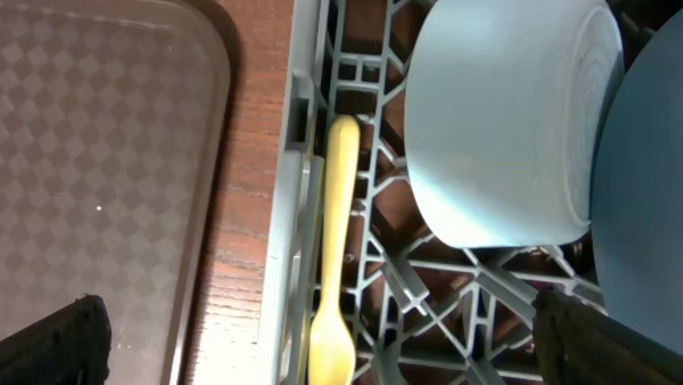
which nearer the surface at column 529, row 146 vs the surface at column 47, row 106 = surface at column 529, row 146
the surface at column 622, row 339 observed depth (mm) = 76
greater camera distance (the surface at column 635, row 279, the surface at column 31, row 86) = surface at column 31, row 86
